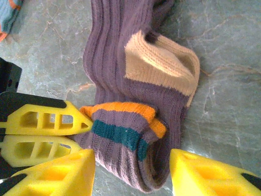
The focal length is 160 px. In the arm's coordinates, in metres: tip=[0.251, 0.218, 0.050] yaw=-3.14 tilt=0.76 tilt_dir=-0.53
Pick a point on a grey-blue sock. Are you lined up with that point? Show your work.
Grey-blue sock: pixel (8, 16)
Going straight down, the gripper lands at: (132, 156)
Offset right in the picture ~ -0.269 m
Offset up in the picture ~ 0.147 m
Picture right, in the arm's axes = (cos(yaw), sin(yaw)) = (cos(-3.14), sin(-3.14)) = (-1.000, -0.002)
Picture up, in the arm's axes = (-sin(yaw), cos(yaw)) = (0.002, -1.000)
Move = offset right * picture right + offset up * picture up = -0.269 * (-1.000, -0.002) + 0.147 * (0.002, -1.000) = (0.269, -0.146) m
Goal = tip + move = (0.251, 0.218) + (0.269, -0.146) = (0.520, 0.072) m
Distance to move = sqrt(0.269**2 + (-0.146)**2) = 0.306 m
Lined up (within 0.02 m)? 0.306 >= 0.02, so no
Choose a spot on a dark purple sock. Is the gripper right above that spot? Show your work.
Dark purple sock: pixel (110, 69)
Going straight down, the gripper lands at: (132, 156)
Offset right in the picture ~ -0.035 m
Offset up in the picture ~ 0.052 m
Picture right, in the arm's axes = (cos(yaw), sin(yaw)) = (cos(-3.14), sin(-3.14)) = (-1.000, -0.002)
Picture up, in the arm's axes = (-sin(yaw), cos(yaw)) = (0.002, -1.000)
Move = offset right * picture right + offset up * picture up = -0.035 * (-1.000, -0.002) + 0.052 * (0.002, -1.000) = (0.035, -0.052) m
Goal = tip + move = (0.251, 0.218) + (0.035, -0.052) = (0.286, 0.166) m
Distance to move = sqrt(0.035**2 + (-0.052)**2) = 0.063 m
Lined up (within 0.02 m)? 0.063 >= 0.02, so no
